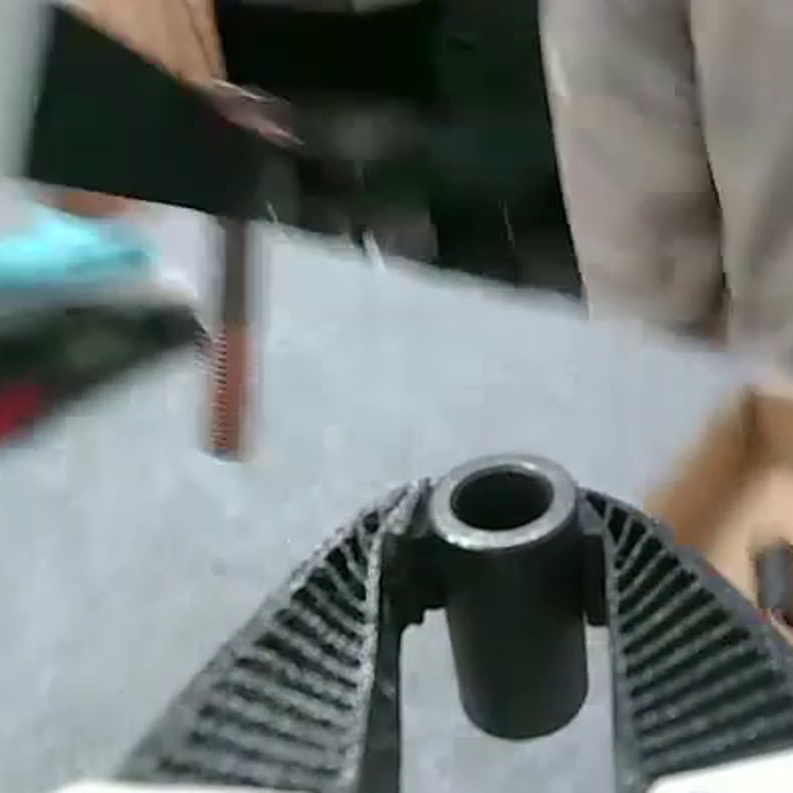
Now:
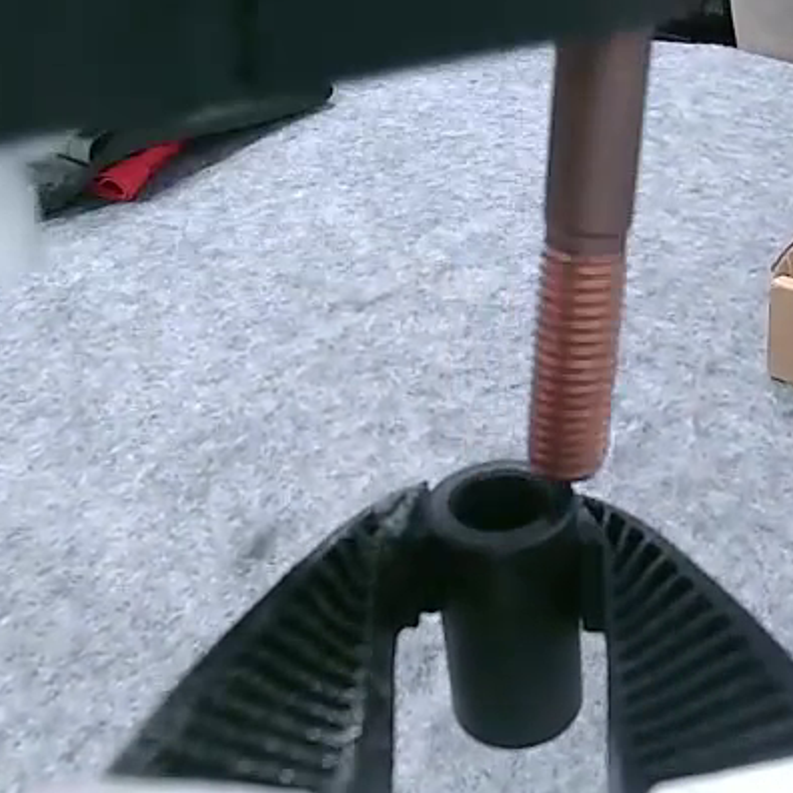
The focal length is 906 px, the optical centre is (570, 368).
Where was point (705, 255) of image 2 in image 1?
hidden
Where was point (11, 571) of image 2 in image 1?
out of view
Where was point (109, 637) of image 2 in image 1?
out of view
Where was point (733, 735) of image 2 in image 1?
on the gripper
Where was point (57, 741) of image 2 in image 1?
out of view
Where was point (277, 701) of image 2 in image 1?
on the gripper
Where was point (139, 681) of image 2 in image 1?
out of view
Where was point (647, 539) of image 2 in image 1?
on the gripper
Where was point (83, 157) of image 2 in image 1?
out of view
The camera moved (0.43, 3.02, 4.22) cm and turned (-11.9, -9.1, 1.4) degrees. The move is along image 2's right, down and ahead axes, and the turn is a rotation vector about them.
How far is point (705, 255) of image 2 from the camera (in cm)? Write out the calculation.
Match in image 1: hidden, so can't triangulate
Depth by eye ≈ 36.4 cm
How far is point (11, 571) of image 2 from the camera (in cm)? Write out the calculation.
Match in image 1: out of view, so can't triangulate
Depth by eye ≈ 28.7 cm
